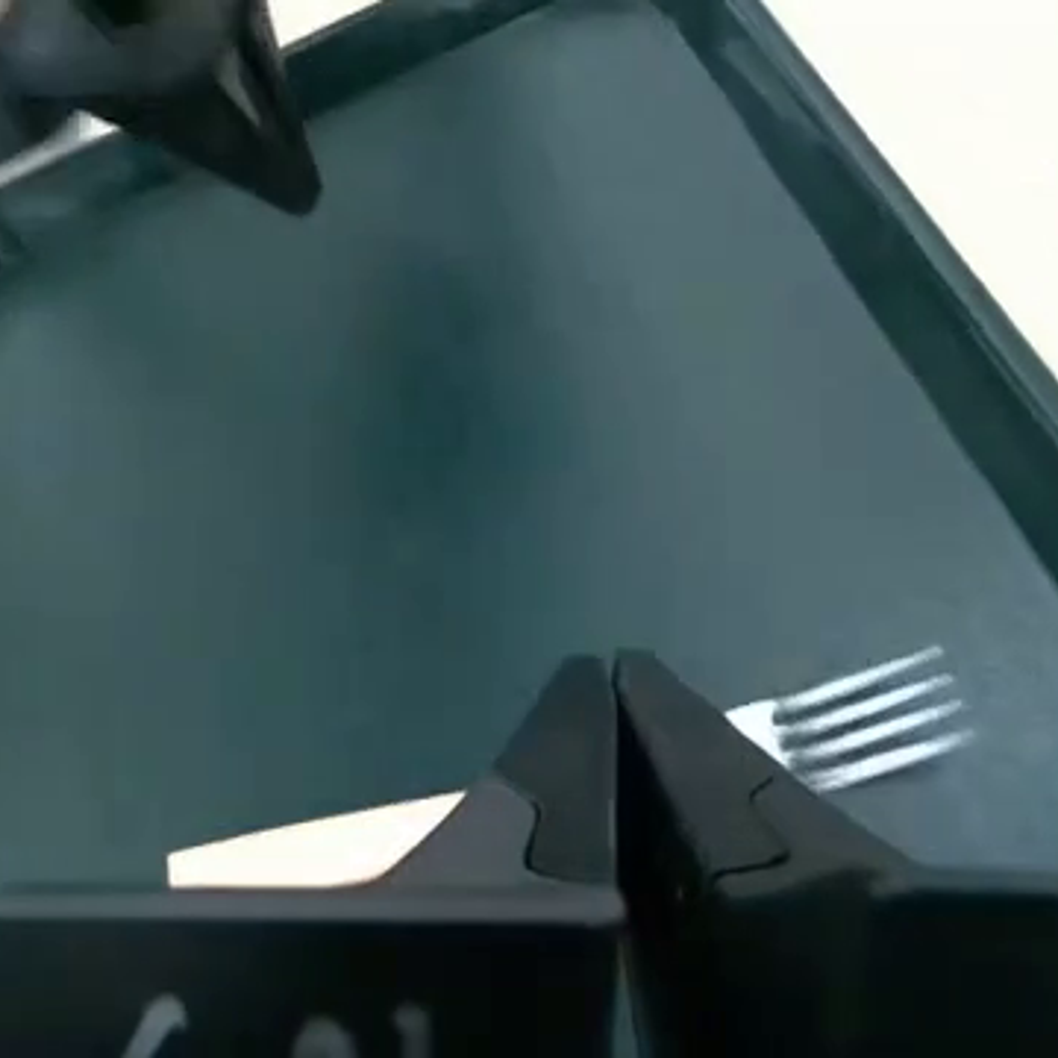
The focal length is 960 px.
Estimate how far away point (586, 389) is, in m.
0.305
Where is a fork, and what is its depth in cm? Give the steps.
Location: (865, 724)
Edges: (835, 679), (867, 780)
Apparent span = sqrt((867 - 835)^2 + (780 - 679)^2) = 106 px
True span: about 2.6 cm
Depth = focal length * true span / apparent span = 960 * 2.6 / 106 = 23.5 cm
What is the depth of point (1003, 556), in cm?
24.7
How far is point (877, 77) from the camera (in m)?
0.327
